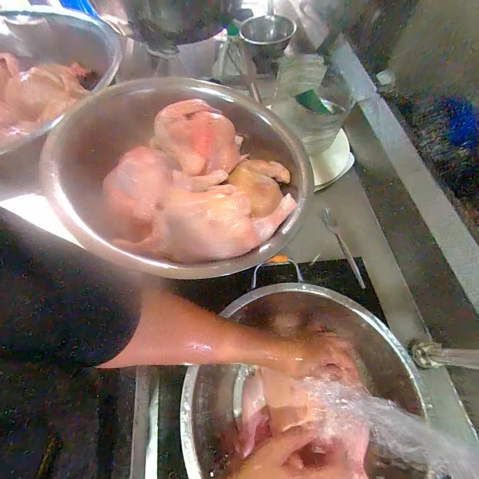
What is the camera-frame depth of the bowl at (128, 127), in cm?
39.9
